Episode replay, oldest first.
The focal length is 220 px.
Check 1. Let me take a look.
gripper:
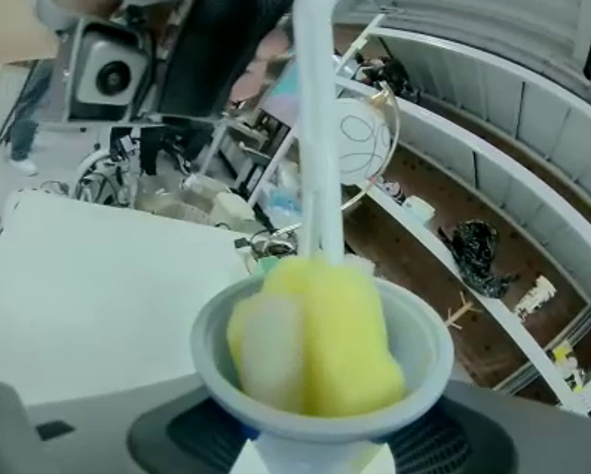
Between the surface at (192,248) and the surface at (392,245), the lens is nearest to the surface at (192,248).
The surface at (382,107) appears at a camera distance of thirty-two centimetres.
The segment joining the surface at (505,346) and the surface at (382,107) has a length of one hundred fifty-three centimetres.
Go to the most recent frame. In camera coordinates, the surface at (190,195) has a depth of one hundred eighty-five centimetres.
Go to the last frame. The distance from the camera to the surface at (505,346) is ninety-one centimetres.
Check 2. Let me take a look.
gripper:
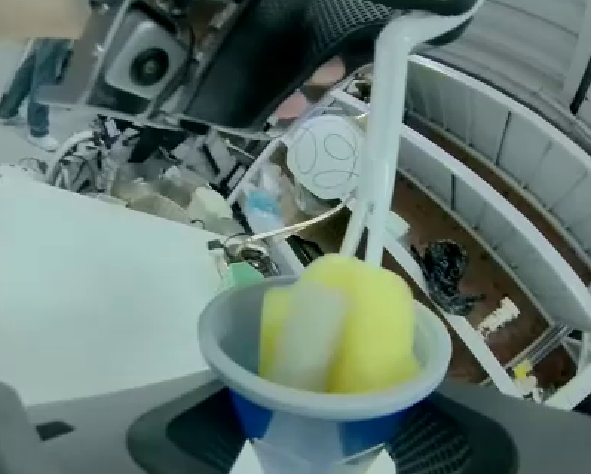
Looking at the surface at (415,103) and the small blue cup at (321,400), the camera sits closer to the small blue cup at (321,400).
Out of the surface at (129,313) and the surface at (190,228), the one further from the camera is the surface at (190,228).
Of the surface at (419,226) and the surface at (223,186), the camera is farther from the surface at (223,186).
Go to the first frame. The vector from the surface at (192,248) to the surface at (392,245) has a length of one hundred forty-seven centimetres.
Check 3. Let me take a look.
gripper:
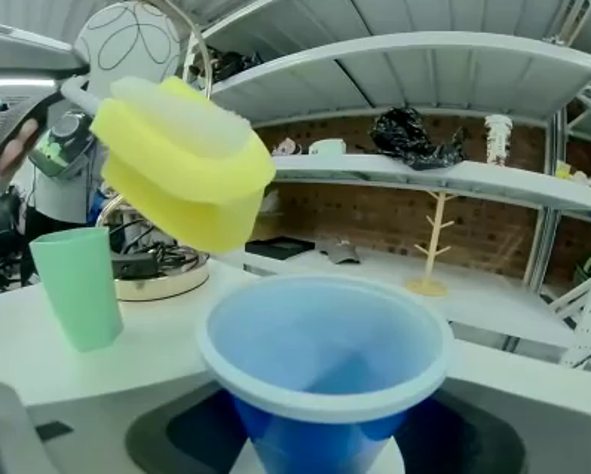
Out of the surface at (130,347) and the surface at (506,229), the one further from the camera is the surface at (506,229).
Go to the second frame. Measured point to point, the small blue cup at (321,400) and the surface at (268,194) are one hundred fifty-eight centimetres apart.
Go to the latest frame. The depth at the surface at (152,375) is thirteen centimetres.
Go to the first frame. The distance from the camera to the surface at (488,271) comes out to sixty-four centimetres.
